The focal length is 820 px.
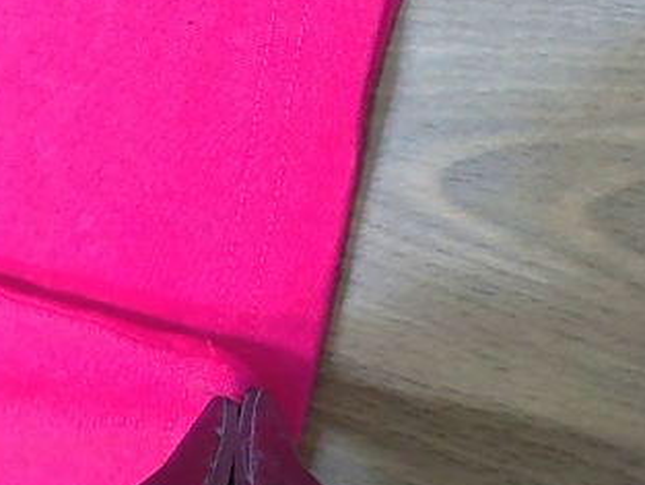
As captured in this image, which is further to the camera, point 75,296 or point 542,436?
point 75,296

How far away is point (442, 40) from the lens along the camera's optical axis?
146 millimetres

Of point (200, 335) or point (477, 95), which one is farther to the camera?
point (200, 335)

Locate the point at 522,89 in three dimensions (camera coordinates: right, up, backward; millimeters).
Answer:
(34, 26, -143)

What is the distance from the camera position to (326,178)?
15.5 centimetres

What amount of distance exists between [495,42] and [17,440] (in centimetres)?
13.1

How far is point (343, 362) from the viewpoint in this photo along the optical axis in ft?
0.519

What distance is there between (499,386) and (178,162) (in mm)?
76

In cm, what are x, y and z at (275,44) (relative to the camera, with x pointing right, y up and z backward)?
(-0.9, 3.7, -15.6)

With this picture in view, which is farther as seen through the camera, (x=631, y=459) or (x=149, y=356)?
(x=149, y=356)

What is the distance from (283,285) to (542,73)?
6.1cm

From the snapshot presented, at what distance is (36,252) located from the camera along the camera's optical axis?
0.583 ft

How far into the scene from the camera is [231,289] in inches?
6.41

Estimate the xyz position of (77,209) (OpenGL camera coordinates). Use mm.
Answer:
(-53, 7, -173)

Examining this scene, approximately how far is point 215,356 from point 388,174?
1.96 inches

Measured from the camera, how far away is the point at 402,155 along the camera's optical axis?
0.150 m

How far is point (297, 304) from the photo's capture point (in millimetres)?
159

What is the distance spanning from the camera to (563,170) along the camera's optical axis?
0.465 ft

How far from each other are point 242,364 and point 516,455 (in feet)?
0.181

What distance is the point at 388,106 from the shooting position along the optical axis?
15.1cm
